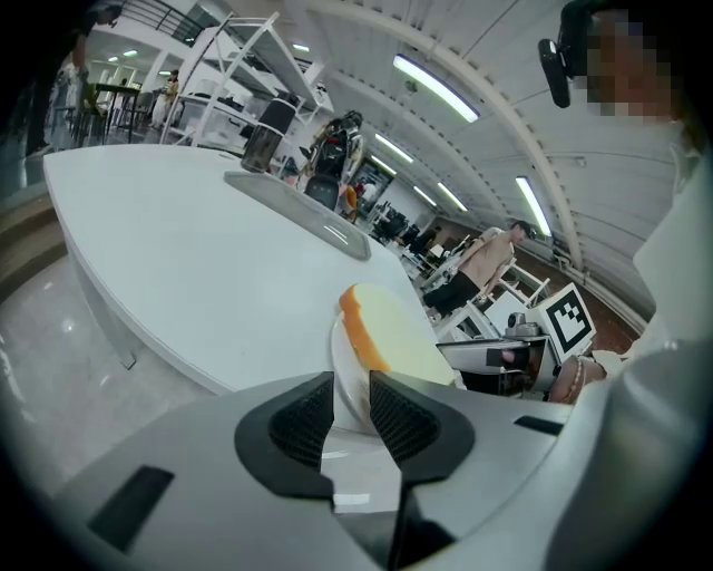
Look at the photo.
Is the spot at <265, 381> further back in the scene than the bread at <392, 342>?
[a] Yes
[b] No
b
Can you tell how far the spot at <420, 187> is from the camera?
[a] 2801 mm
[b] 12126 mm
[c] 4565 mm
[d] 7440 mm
c
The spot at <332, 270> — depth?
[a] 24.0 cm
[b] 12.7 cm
a
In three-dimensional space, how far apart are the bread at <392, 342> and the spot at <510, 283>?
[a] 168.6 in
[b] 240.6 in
a
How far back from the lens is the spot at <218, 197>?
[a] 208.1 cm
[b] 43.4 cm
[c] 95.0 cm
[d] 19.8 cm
d
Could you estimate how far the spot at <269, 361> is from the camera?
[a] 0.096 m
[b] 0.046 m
a
